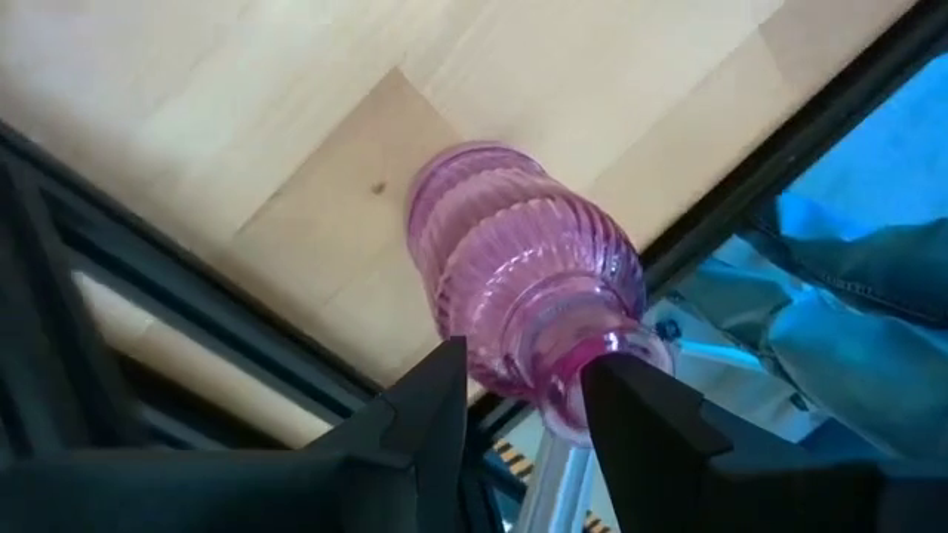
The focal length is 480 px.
Q1. Is 67 millimetres more than the distance from the fingertips to the pink vase near 525,258?
A1. yep

